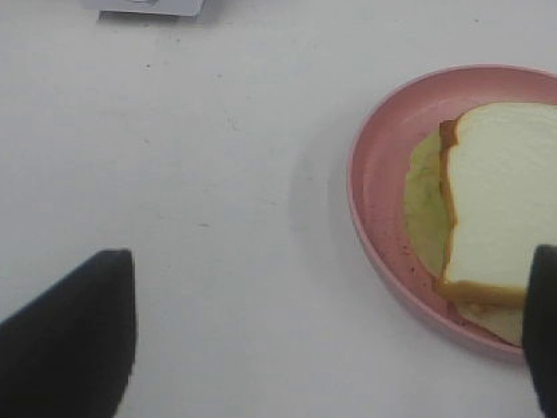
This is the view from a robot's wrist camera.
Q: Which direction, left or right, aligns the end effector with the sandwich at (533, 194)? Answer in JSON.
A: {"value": "right"}
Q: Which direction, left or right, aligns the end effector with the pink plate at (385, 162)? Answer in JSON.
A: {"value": "right"}
